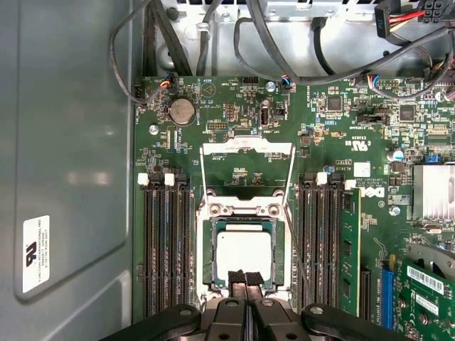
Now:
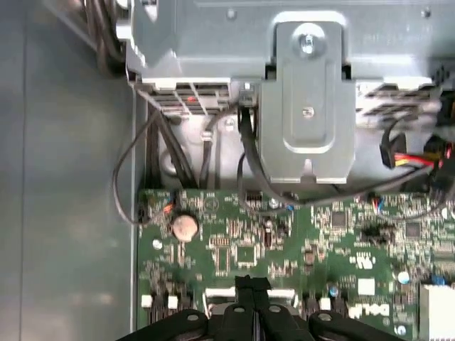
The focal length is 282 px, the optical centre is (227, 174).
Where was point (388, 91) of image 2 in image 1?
out of view
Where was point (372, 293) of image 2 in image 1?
[368, 176]
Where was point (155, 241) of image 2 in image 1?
[151, 127]
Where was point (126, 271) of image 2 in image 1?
[122, 149]
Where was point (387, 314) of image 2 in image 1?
[382, 196]
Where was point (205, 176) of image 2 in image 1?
[202, 67]
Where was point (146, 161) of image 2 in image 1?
[143, 54]
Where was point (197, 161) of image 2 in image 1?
[194, 55]
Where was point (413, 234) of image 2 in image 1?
[407, 117]
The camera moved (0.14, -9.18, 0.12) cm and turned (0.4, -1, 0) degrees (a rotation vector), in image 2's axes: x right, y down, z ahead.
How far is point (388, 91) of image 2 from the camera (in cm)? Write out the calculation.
Match in image 1: out of view, so can't triangulate
Depth ~ 16.3 cm
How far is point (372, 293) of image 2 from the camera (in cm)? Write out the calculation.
Match in image 1: (368, 176)
Lens distortion: small
With the camera's turn undone = (368, 176) rotated by (-0.4, 1, 0) degrees = (374, 178)
Shift in y = 178 - 293 = -115 px
Pixels from centre = 178 - 174 = 4 px
Depth = (focal length * move down - pixels from centre * move ahead) / shift = (282 * (-9.18) - 4 * 0.12) / (-115) = (-2588.76 - 0.48) / (-115) = -2589.24 / (-115) = 22.5 cm
